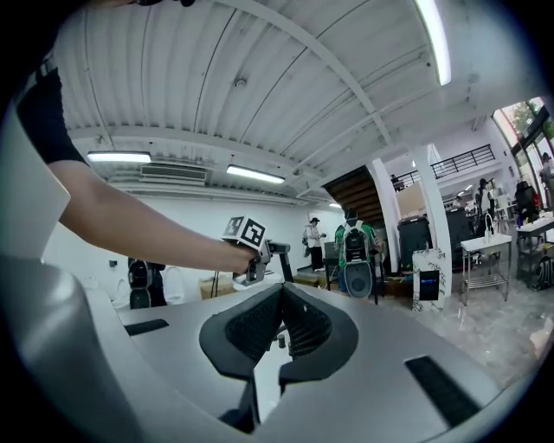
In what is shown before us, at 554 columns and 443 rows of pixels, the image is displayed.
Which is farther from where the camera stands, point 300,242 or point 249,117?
point 300,242

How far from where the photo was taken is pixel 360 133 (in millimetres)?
1847

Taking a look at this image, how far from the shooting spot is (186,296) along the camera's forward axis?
215.9 centimetres

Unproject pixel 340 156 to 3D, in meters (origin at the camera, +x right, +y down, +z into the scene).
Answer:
(1.192, -1.409, 2.510)

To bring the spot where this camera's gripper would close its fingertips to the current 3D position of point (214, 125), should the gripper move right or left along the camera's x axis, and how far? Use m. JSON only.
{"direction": "left", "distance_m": 0.943}

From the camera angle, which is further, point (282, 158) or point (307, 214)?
point (307, 214)

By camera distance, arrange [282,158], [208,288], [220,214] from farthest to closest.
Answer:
[220,214]
[282,158]
[208,288]

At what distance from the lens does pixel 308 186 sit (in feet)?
11.71

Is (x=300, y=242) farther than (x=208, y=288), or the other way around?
(x=300, y=242)

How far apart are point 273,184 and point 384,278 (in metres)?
3.38

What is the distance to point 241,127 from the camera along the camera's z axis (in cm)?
158.2

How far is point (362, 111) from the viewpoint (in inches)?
54.32

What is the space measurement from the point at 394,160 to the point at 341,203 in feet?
14.96

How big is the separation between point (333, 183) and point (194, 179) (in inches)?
133.60

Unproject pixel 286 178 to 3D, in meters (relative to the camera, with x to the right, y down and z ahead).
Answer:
(0.030, -1.113, 3.271)

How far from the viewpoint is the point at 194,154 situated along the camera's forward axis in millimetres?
1879

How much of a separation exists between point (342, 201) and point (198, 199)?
394.4cm

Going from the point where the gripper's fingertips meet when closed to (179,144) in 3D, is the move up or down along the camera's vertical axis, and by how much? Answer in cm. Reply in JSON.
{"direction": "up", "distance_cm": 112.7}

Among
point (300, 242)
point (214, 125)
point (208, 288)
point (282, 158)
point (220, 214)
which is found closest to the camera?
point (214, 125)

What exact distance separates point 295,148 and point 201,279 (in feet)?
10.71

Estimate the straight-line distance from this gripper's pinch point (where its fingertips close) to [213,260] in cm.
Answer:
17.6

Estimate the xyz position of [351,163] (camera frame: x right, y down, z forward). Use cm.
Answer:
(138.6, -123.5, 244.4)

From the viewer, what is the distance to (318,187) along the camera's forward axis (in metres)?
3.38

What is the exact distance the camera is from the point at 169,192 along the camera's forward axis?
2353mm

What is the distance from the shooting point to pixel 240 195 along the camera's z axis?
9.686 feet

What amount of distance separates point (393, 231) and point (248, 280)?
2.92 metres

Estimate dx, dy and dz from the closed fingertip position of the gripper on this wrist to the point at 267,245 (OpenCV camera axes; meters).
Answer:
(-0.034, 0.004, 0.202)
